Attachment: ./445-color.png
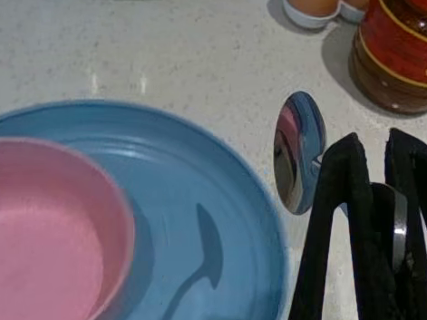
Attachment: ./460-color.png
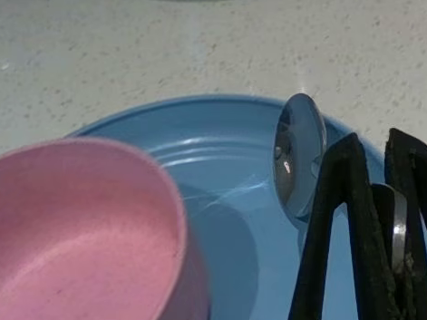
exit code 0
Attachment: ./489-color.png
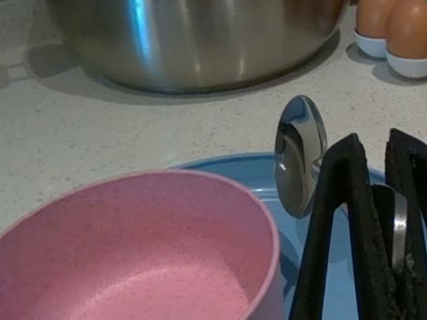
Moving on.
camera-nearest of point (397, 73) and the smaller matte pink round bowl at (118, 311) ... The smaller matte pink round bowl at (118, 311)
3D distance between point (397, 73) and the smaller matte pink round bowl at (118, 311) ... 27.7cm
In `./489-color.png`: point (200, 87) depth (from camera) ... 45.2cm
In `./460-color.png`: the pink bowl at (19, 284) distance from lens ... 26.8cm
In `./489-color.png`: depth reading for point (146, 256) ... 28.4cm
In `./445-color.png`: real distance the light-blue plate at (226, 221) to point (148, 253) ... 4.9cm
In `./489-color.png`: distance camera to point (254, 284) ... 25.1cm
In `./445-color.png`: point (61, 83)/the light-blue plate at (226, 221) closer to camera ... The light-blue plate at (226, 221)
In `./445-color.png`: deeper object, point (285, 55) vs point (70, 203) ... Point (285, 55)
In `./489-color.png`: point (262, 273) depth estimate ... 24.2cm
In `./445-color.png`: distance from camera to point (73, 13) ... 45.9cm
